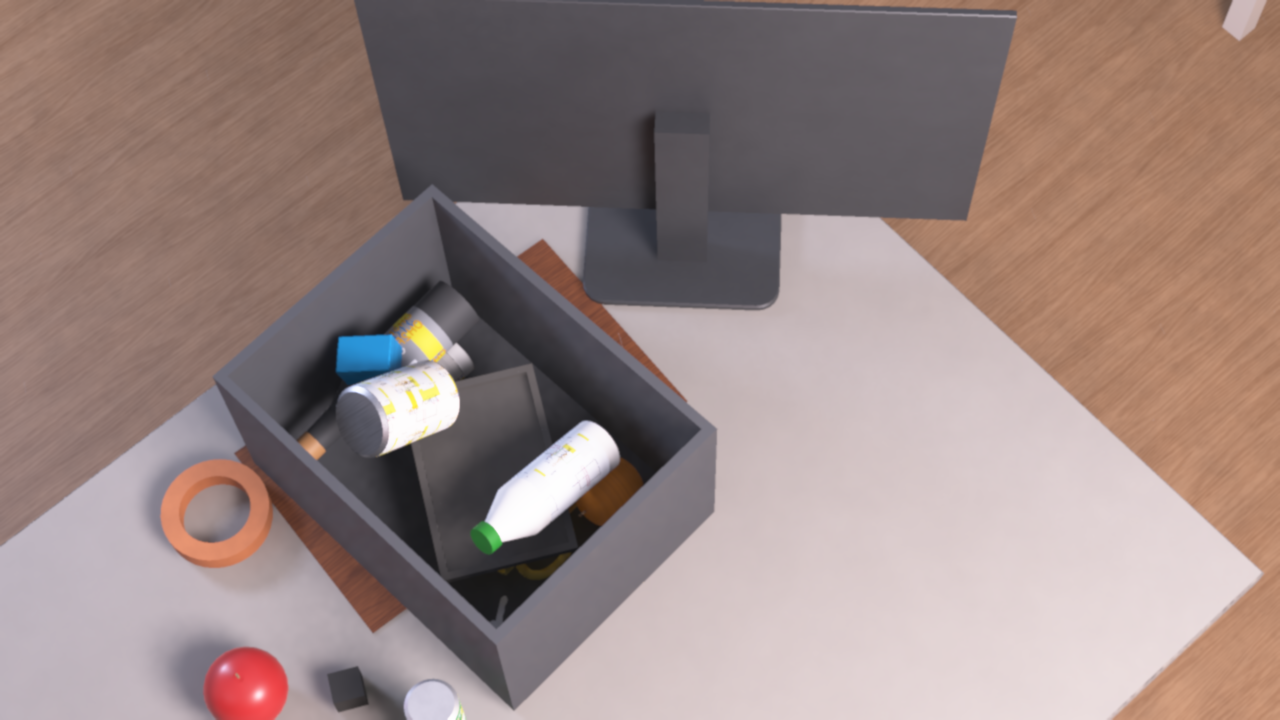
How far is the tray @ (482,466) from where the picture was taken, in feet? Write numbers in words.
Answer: Seven feet
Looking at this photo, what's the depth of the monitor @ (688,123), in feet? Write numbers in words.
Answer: Seven feet
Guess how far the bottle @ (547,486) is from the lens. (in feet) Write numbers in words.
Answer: Seven feet
